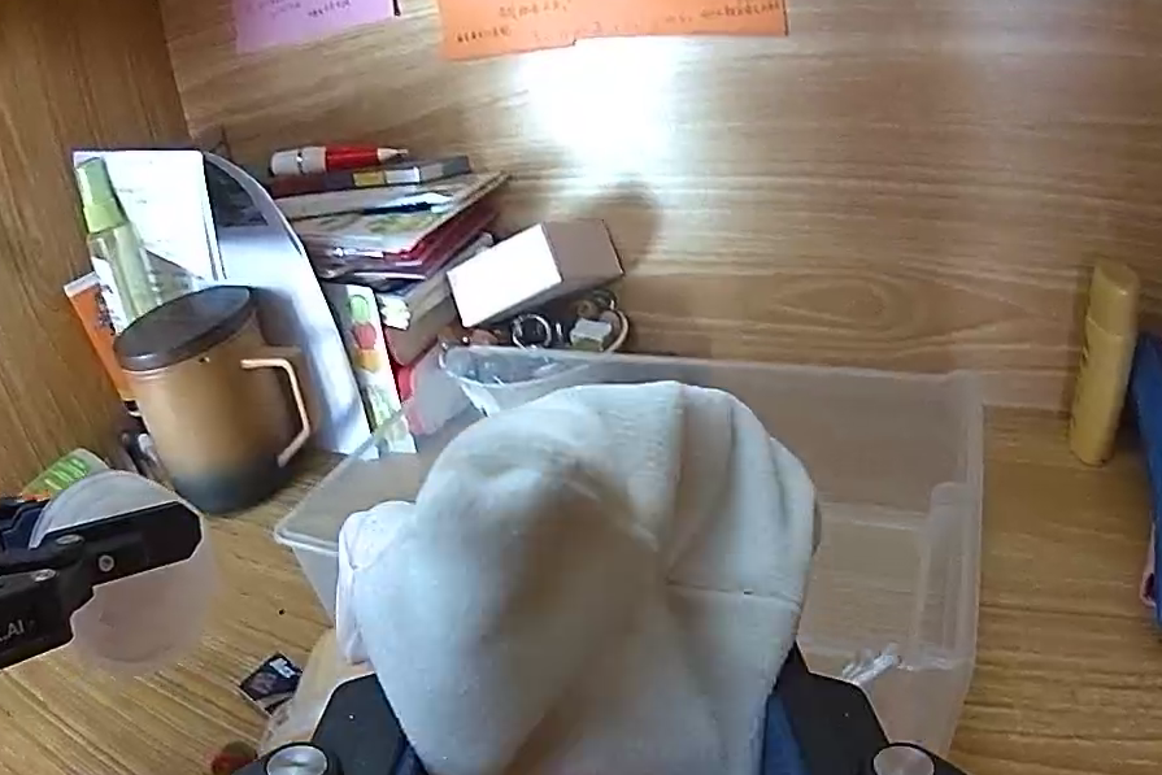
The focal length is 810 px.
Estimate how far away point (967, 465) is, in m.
0.266
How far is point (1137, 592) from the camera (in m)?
0.289
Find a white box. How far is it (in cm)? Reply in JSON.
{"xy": [549, 260], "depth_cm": 41.5}
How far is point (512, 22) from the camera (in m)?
0.425
